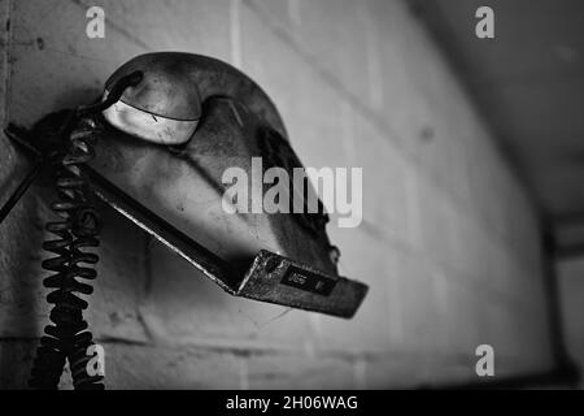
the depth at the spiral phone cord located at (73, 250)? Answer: 89.1 cm
